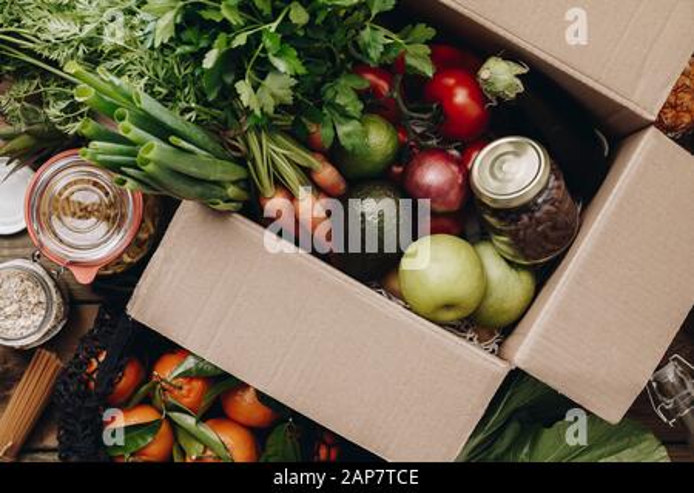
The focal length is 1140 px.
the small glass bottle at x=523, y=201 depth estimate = 97 cm
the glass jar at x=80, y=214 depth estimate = 106 cm
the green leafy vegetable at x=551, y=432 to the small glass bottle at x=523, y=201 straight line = 26 cm
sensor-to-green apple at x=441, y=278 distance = 98 cm
